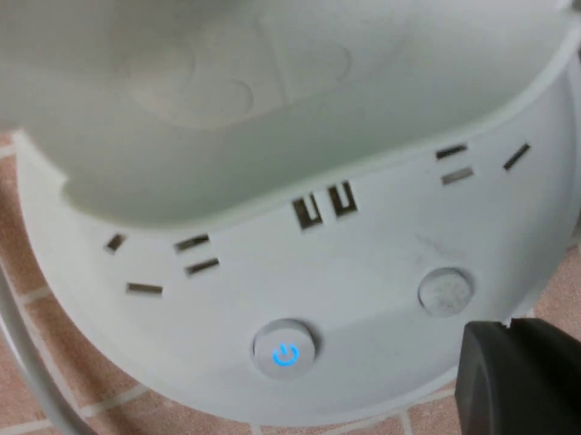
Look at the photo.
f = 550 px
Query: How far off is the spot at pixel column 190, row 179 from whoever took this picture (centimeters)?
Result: ~8.7 centimeters
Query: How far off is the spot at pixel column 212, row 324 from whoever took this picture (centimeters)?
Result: ~13.1 centimeters
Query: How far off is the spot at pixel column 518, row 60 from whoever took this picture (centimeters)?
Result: ~7.1 centimeters
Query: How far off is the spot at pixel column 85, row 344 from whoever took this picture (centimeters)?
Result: ~16.2 centimeters
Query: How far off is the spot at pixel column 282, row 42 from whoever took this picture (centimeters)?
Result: ~11.6 centimeters
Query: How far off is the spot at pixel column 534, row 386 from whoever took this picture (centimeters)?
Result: ~9.2 centimeters
